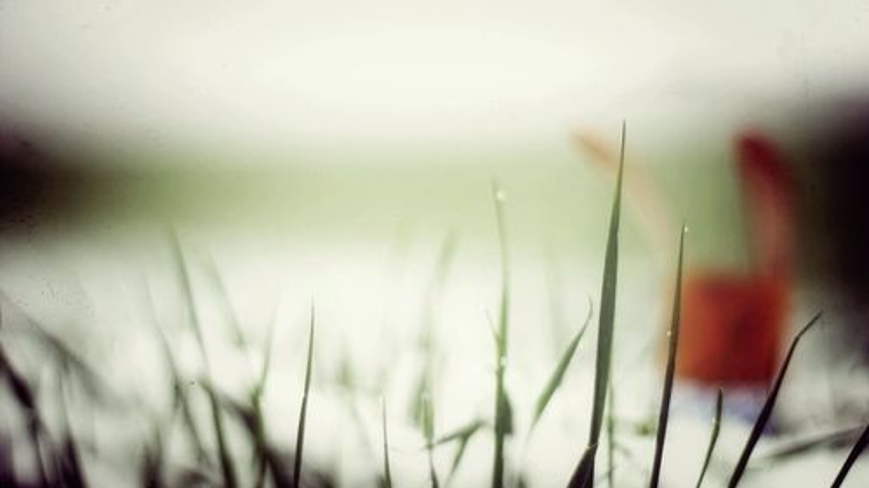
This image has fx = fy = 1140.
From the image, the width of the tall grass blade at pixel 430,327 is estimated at 0.4 cm.
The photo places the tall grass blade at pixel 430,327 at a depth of 40.8 cm.
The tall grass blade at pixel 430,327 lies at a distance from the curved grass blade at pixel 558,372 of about 9.6 cm.
